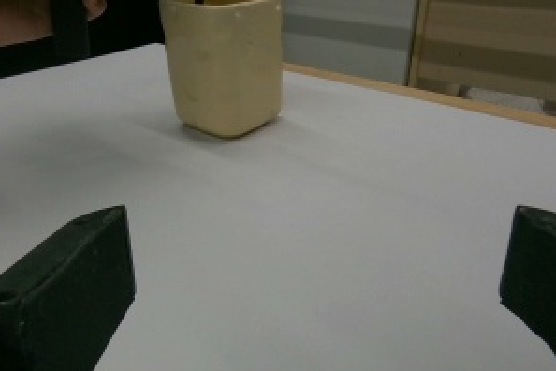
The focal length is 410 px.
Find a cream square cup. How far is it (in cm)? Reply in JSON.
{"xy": [223, 60], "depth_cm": 31.6}
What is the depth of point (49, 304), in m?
0.063
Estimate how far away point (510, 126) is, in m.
0.377
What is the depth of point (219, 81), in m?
0.325
